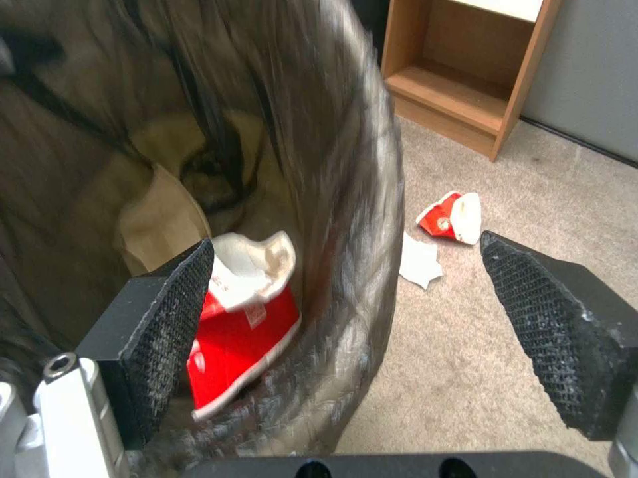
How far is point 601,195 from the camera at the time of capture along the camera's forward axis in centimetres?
78.9

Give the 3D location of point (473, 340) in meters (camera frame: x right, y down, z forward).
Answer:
(0.261, 0.132, 0.545)

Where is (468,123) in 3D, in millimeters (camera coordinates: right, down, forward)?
(443, -255, 958)

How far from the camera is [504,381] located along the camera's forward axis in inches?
19.95

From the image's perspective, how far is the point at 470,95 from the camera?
103.6 centimetres

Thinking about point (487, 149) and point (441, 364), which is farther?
point (487, 149)

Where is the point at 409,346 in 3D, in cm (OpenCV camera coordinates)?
(15.0, 13.6, 53.8)

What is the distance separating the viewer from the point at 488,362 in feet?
1.720

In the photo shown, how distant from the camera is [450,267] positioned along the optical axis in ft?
2.068

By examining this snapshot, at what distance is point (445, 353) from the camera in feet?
1.736

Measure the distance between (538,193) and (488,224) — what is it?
7.28 inches

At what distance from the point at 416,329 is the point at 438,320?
4.3 cm

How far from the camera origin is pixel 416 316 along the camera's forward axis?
571 millimetres

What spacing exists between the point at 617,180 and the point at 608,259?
320 millimetres

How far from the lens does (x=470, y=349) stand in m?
0.535

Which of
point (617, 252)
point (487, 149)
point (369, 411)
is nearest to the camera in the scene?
point (369, 411)

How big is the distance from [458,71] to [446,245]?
0.689m

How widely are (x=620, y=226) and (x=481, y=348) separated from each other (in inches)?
18.26

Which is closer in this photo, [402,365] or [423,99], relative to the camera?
[402,365]

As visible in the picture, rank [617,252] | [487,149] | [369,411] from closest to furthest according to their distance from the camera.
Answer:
[369,411] < [617,252] < [487,149]

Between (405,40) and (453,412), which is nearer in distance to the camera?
(453,412)

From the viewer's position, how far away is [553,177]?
829 mm

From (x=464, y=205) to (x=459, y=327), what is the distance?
0.829 ft
